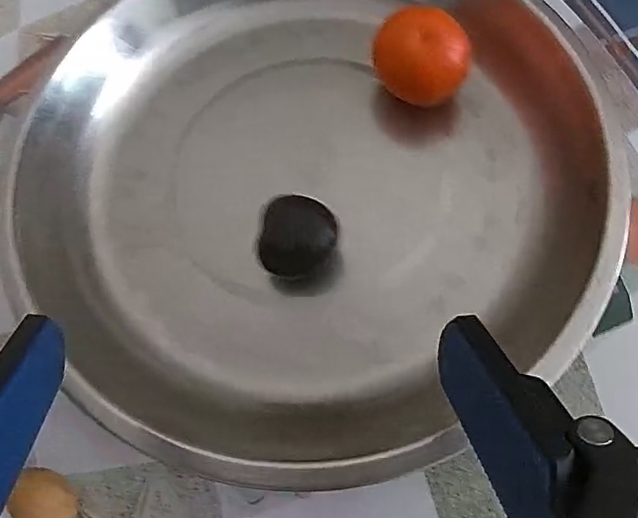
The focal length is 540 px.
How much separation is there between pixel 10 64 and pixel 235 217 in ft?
0.55

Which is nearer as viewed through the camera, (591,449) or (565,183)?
(591,449)

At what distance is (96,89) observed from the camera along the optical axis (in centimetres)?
21.3

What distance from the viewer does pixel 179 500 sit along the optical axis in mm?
166

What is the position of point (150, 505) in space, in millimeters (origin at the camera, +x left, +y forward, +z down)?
(55, 166, 87)

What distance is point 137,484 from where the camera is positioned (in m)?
0.17

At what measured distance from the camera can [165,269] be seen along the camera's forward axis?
0.646 ft

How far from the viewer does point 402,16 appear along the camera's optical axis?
0.19m

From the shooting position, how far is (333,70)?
22.5 centimetres

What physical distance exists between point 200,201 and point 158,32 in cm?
8.8

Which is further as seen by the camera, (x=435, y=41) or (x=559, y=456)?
(x=435, y=41)

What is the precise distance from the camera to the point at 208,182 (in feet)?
0.69

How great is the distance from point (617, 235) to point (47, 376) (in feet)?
0.53

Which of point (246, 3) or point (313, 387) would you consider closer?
point (313, 387)

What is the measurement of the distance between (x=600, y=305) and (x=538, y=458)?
0.09 m

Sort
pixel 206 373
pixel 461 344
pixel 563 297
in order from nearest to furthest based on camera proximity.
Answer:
pixel 461 344 < pixel 563 297 < pixel 206 373

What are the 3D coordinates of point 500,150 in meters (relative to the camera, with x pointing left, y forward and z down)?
(-0.074, 0.204, -0.041)

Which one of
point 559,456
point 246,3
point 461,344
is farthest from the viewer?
point 246,3

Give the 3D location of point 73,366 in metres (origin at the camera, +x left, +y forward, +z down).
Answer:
(0.075, 0.153, 0.036)

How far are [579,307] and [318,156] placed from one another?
11.6 centimetres

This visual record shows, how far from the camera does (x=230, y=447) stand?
0.481 ft

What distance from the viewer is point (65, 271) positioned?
0.18 m

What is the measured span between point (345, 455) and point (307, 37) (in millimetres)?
180
